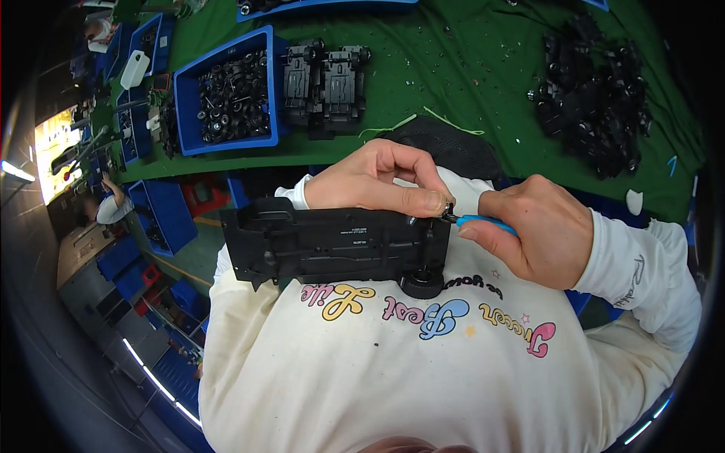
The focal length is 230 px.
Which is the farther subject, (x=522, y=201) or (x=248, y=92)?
(x=248, y=92)

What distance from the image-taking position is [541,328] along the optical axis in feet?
0.517

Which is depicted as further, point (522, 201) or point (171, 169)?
point (171, 169)

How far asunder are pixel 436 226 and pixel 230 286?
242 millimetres

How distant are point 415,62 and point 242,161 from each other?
0.649m

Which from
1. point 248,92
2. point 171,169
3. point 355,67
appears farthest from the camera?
point 171,169

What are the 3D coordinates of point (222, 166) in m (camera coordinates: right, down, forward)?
(-0.547, -0.221, 0.809)

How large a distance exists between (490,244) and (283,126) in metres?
0.588

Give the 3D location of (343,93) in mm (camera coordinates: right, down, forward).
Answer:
(-34, -301, 491)

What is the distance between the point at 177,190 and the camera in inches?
57.25

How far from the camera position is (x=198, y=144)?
70.9 centimetres

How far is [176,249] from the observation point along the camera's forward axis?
55.28 inches

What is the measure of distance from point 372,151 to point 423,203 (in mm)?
67

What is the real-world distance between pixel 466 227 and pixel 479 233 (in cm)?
1.0

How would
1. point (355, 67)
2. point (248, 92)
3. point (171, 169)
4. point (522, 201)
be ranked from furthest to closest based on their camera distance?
point (171, 169) → point (248, 92) → point (355, 67) → point (522, 201)

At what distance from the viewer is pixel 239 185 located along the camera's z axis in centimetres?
111.0

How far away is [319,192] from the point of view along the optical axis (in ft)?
0.596

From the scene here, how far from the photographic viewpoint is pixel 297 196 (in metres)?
0.194

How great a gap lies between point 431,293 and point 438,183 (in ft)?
0.310

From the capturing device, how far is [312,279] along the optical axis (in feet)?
0.643

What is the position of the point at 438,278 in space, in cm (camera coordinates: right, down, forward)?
(7.3, 5.2, 20.0)

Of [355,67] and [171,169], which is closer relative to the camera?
[355,67]

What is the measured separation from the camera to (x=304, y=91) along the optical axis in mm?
480
